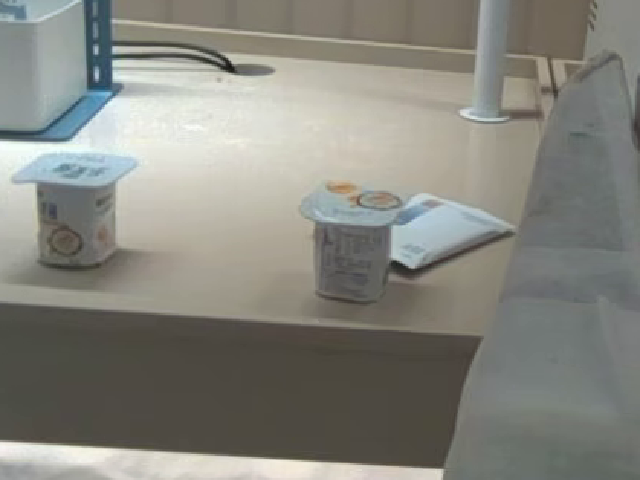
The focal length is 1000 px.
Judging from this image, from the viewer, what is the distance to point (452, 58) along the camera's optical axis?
48.93 inches

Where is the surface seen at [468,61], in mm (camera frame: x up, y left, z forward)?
(222, -185, 1235)

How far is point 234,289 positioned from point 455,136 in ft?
1.286

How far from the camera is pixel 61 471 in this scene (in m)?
0.987

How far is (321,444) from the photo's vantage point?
67.4cm

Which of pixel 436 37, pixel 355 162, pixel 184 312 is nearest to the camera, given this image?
pixel 184 312

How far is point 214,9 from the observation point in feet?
4.238

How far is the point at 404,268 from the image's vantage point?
0.709 metres

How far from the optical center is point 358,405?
2.160ft

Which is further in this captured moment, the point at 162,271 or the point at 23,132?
the point at 23,132

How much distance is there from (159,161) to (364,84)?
1.130ft

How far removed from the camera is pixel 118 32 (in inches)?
50.94

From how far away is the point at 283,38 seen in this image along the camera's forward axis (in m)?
1.280

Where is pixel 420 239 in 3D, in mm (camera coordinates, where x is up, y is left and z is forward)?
(1, -76, 743)

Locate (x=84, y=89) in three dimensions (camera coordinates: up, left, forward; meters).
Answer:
(0.151, 0.225, 1.057)

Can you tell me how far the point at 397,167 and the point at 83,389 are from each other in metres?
0.350

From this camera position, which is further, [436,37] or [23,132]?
[436,37]

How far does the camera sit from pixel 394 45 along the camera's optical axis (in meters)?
1.261

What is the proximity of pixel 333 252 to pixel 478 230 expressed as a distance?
15.2cm

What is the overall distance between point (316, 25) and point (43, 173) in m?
0.646

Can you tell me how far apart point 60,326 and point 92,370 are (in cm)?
3.5

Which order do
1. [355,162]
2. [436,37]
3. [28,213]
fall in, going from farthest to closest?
1. [436,37]
2. [355,162]
3. [28,213]
